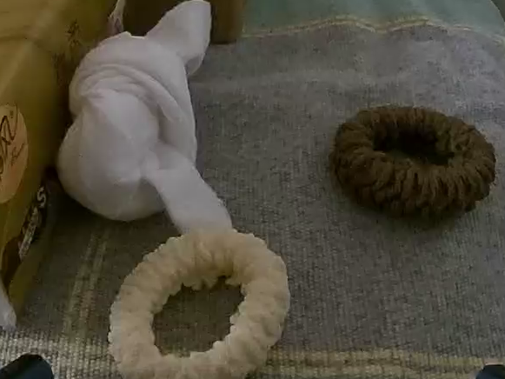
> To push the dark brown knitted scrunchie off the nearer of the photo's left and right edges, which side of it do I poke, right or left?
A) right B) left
B
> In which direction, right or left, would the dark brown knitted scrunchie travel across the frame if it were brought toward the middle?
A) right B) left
B
